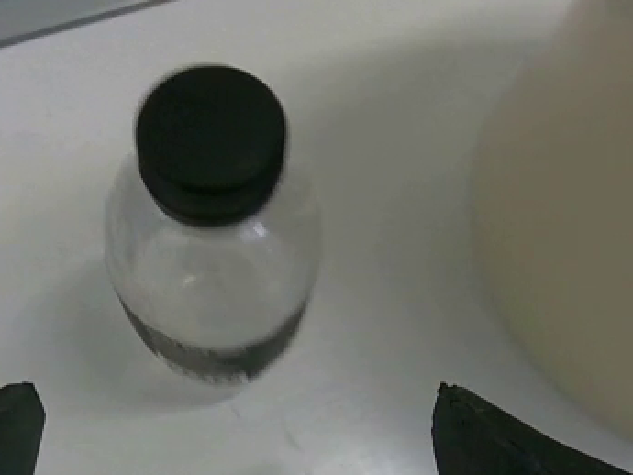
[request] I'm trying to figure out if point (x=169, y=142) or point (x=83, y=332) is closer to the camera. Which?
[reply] point (x=169, y=142)
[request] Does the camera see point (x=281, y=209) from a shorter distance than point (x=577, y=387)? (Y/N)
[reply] Y
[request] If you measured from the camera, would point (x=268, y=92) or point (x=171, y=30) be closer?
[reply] point (x=268, y=92)
